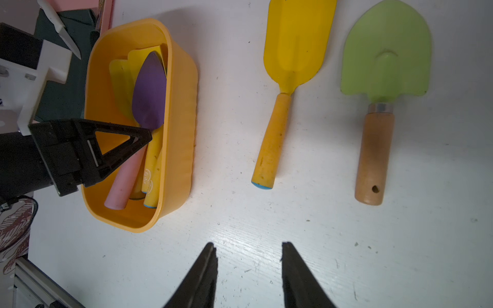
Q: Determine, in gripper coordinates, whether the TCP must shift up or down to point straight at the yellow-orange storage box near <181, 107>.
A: up
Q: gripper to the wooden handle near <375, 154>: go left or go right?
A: right
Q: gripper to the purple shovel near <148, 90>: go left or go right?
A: left
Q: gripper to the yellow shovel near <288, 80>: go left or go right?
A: right
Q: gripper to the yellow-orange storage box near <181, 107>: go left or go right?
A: left
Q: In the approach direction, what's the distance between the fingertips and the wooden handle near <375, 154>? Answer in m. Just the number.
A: 0.078
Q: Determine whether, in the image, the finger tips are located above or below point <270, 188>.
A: below
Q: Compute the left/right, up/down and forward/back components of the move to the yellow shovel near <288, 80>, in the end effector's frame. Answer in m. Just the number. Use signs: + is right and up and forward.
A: [0.047, 0.069, 0.152]
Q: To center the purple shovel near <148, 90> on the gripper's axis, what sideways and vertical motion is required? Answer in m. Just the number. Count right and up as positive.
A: [-0.142, 0.052]
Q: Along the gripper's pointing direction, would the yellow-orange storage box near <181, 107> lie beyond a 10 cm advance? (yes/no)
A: yes
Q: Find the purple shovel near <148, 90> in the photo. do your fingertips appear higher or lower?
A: lower
